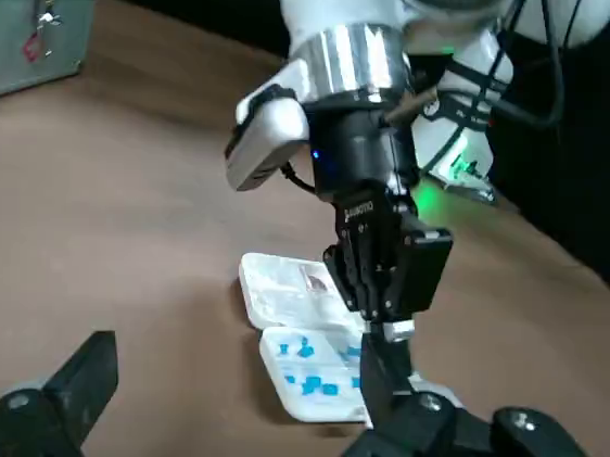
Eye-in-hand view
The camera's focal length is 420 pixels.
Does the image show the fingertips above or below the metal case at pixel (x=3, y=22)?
below
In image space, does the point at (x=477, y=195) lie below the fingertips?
no
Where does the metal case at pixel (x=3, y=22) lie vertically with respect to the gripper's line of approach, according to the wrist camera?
up by 19.6 centimeters
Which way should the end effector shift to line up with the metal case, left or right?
left
